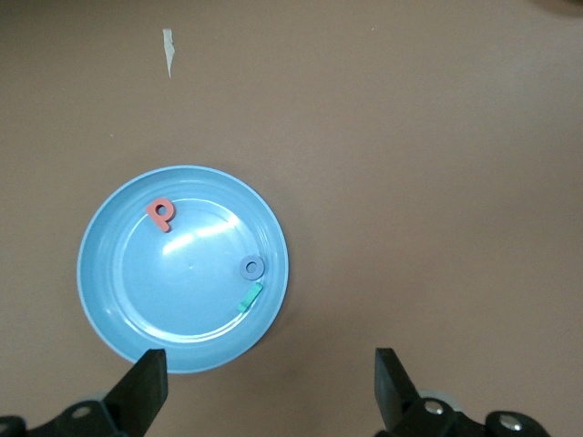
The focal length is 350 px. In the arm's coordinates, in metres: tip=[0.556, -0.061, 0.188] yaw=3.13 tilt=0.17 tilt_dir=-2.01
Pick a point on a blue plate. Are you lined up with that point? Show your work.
Blue plate: pixel (170, 290)
Going straight down, the gripper lands at: (271, 298)
Error right in the picture ≈ -0.100 m
Error up in the picture ≈ 0.008 m
Picture right, in the arm's axes = (cos(yaw), sin(yaw)) = (cos(3.13), sin(3.13)) = (-1.000, 0.012)
Picture up, in the arm's axes = (-sin(yaw), cos(yaw)) = (-0.012, -1.000)
Move = error right × picture right + error up × picture up = -0.100 × (-1.000, 0.012) + 0.008 × (-0.012, -1.000) = (0.100, -0.009) m
Goal = tip + move = (0.556, -0.061) + (0.100, -0.009) = (0.656, -0.070) m
Length of the move = √(0.100² + (-0.009)²) = 0.100 m
Lined up (within 0.02 m)? 0.100 ≥ 0.02, so no
